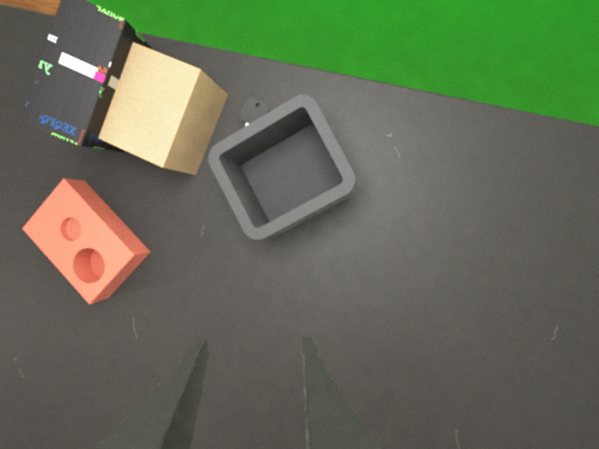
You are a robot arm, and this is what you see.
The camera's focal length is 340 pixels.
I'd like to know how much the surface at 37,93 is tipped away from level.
16 degrees

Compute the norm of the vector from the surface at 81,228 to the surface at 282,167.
7.1 in

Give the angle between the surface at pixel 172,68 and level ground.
0 degrees

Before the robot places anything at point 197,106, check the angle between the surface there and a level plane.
90 degrees

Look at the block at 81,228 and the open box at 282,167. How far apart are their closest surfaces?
4.1 in

